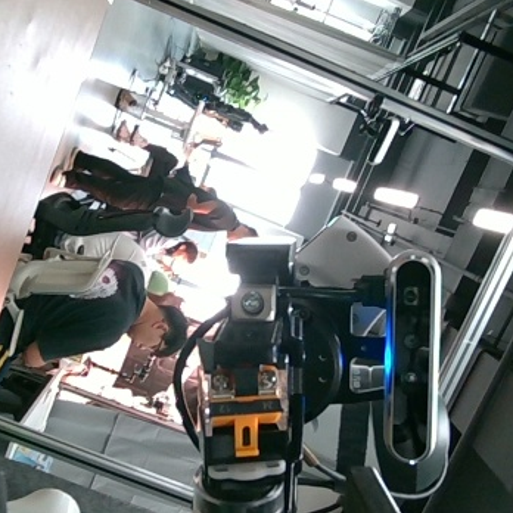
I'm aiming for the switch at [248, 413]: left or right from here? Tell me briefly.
Right!

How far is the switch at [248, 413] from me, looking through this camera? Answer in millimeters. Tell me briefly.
Its depth is about 324 millimeters.

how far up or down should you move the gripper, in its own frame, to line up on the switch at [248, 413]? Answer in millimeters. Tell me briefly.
It's 36 millimeters down.

